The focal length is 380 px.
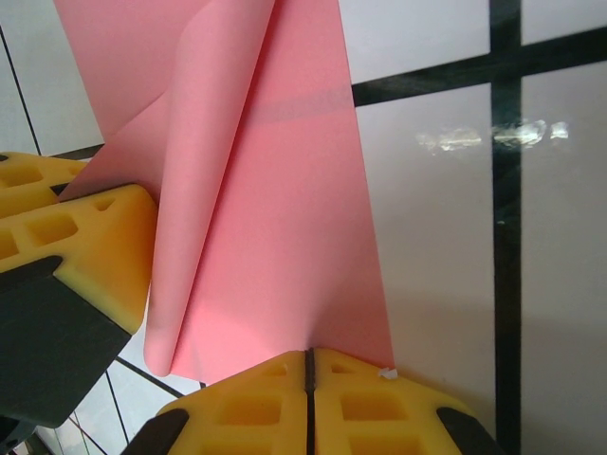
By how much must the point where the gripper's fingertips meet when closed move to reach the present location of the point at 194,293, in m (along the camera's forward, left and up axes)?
(0.025, 0.036, 0.015)

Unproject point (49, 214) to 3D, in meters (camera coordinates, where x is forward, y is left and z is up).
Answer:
(0.093, 0.064, 0.004)

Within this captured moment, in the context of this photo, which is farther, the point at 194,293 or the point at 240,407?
the point at 194,293

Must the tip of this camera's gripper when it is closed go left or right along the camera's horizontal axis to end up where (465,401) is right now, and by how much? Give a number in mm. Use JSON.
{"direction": "right", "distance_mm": 28}

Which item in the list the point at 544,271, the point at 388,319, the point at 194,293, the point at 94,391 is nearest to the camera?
the point at 544,271

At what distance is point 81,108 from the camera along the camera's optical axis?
0.447 feet

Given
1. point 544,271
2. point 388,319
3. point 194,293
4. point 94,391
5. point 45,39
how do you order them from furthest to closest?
point 94,391, point 45,39, point 194,293, point 388,319, point 544,271

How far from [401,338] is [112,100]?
0.371 ft

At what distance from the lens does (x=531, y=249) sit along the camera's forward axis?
56mm

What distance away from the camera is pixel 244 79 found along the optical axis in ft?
0.242

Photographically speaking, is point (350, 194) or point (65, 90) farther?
point (65, 90)

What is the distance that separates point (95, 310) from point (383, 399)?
7.0cm

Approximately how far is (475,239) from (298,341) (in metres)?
0.052

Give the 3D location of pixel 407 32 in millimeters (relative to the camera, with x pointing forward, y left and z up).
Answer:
(58, -16, 31)

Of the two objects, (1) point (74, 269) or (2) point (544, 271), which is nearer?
(2) point (544, 271)

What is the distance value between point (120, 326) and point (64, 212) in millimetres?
33

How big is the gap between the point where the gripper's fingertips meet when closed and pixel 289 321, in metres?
0.013

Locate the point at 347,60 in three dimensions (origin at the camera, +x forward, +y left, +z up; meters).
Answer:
(0.066, -0.008, 0.030)

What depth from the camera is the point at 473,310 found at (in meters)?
0.064

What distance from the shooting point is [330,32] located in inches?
2.61

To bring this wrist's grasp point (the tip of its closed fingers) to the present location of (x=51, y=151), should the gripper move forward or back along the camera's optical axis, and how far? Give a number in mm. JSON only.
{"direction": "forward", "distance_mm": 74}

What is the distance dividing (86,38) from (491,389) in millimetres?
147

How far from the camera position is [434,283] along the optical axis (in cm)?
6.7

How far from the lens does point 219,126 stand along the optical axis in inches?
3.05

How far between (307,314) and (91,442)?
0.940 feet

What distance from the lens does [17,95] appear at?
17.4cm

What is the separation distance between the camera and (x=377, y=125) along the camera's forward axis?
66mm
